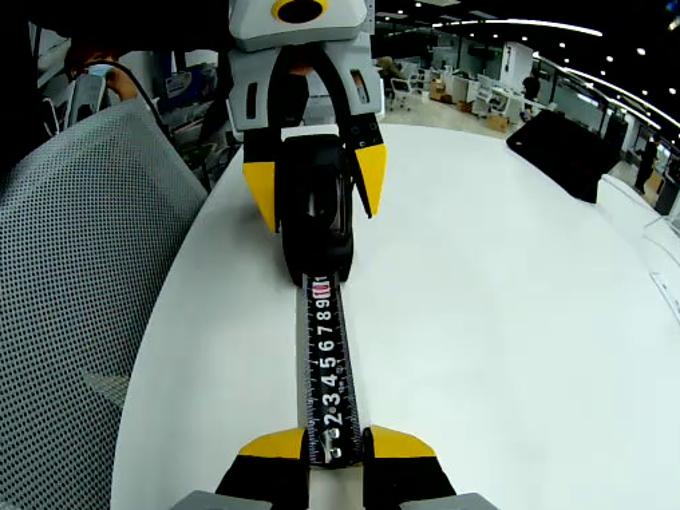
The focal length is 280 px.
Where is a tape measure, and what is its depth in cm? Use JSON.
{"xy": [332, 425], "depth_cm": 11.7}
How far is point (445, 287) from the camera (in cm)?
19.0
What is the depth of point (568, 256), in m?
0.218
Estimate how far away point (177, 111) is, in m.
1.756
